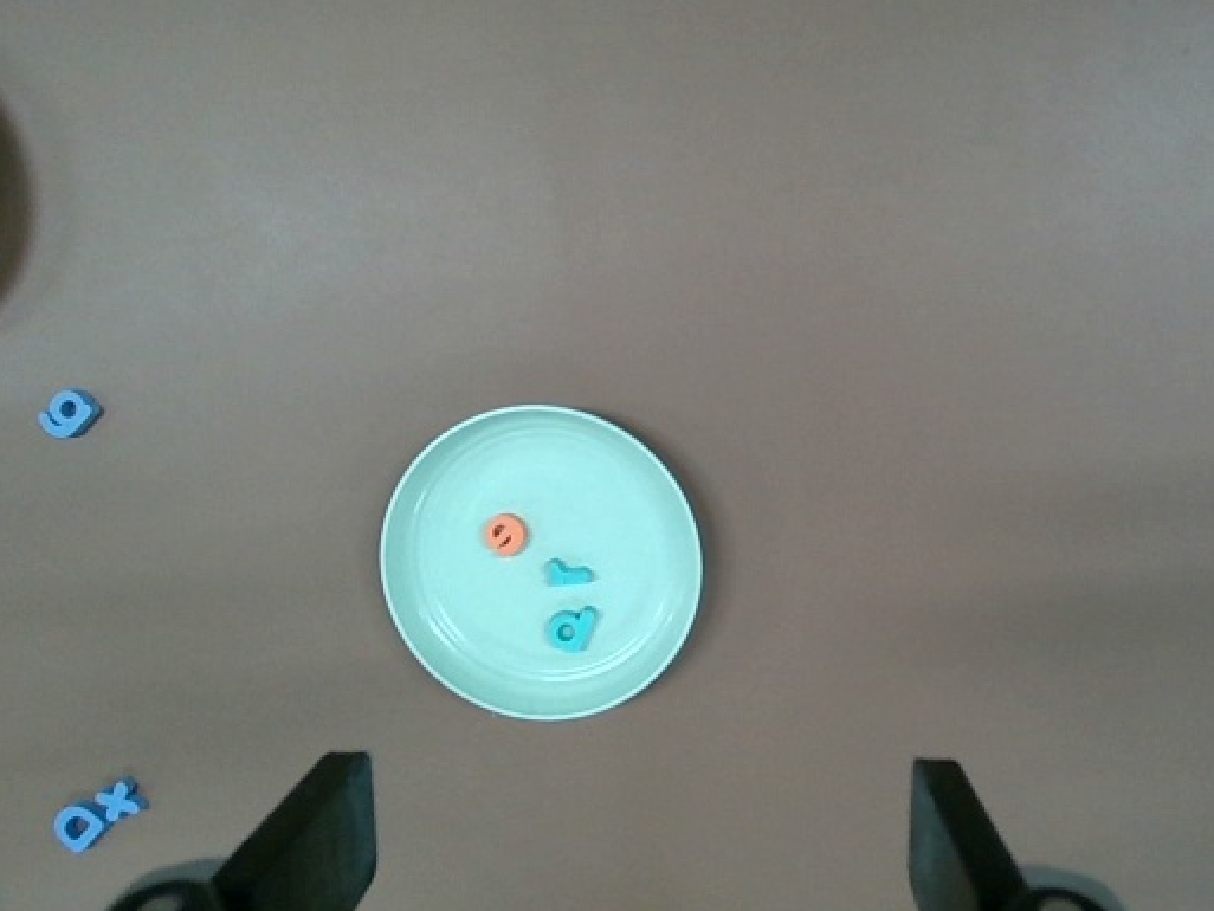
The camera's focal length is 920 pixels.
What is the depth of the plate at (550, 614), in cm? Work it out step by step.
Physical size ≈ 19.8 cm
Edges: (382, 563), (701, 563)
Size in pixels = 701 - 382 = 319 px
Distance from the camera = focal length × physical size / size in pixels = 920 × 19.8 / 319 = 57.1 cm
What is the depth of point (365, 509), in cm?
58.5
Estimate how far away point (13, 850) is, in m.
0.63
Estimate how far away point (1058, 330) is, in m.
0.55
